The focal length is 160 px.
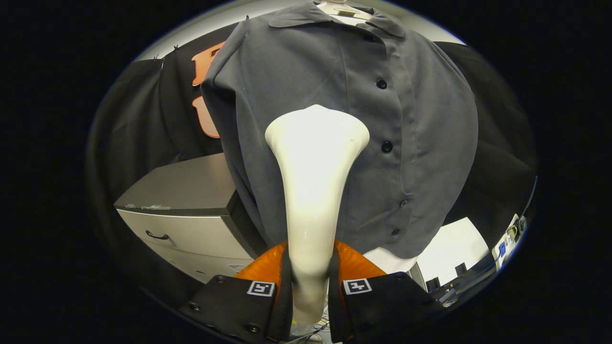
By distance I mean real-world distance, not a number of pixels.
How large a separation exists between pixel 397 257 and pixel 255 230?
34.8 centimetres

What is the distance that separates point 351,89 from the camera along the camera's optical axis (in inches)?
6.30

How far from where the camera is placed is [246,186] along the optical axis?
0.22m

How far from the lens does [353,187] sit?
0.20 m

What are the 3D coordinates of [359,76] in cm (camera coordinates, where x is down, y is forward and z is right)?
(-14.8, 14.9, 6.4)

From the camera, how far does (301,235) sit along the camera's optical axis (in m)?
0.11

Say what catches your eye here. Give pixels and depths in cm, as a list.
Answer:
- cream garment steamer (313,190): 11.3 cm
- grey cabinet (191,210): 20.7 cm
- dark grey short-sleeved shirt (362,95): 16.2 cm

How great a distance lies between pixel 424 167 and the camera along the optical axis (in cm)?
20.0

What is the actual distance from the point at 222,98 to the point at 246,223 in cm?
23.1

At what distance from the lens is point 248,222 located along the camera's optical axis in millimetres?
263

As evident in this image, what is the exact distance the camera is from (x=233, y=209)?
22.4 centimetres

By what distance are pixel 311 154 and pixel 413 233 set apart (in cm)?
30.5

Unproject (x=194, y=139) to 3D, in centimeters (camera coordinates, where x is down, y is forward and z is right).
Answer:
(-29.2, 78.9, -74.4)

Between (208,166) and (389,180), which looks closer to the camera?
(389,180)

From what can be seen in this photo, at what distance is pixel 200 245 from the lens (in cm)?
25.3

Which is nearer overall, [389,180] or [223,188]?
[389,180]

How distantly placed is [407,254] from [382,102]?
38.8cm

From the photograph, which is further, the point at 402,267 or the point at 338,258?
the point at 402,267
